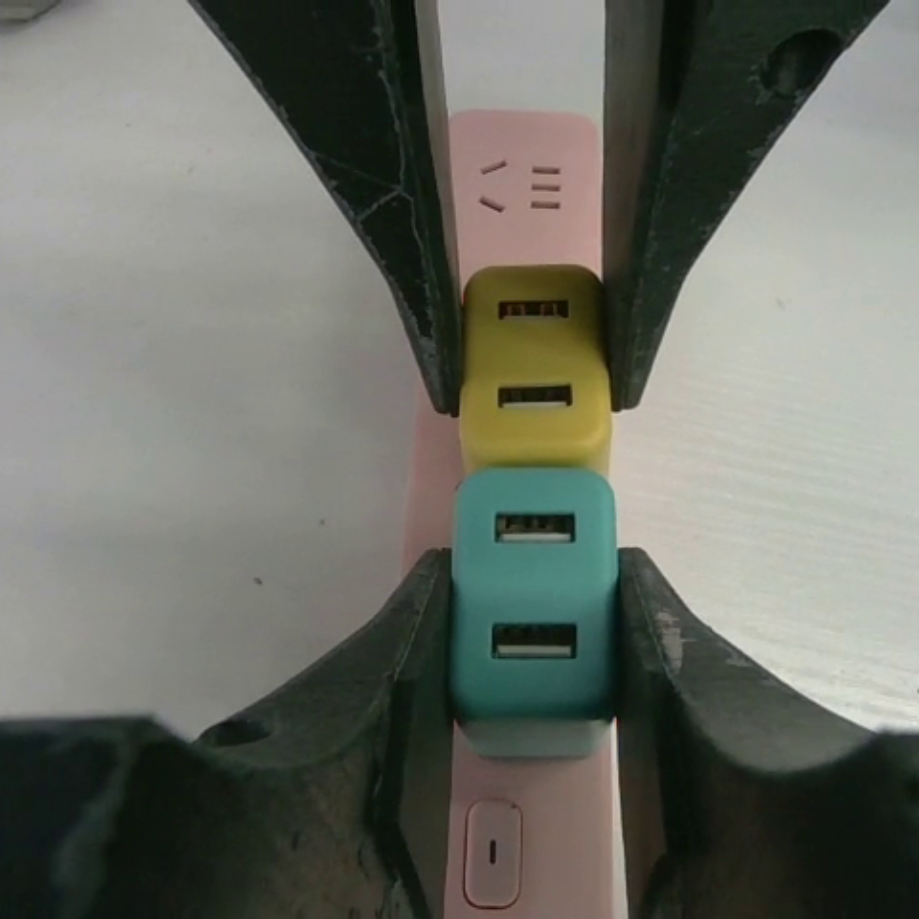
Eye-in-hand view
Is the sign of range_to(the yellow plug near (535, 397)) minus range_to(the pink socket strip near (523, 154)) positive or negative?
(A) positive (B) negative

B

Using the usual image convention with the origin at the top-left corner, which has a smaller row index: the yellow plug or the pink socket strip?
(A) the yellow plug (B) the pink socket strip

B

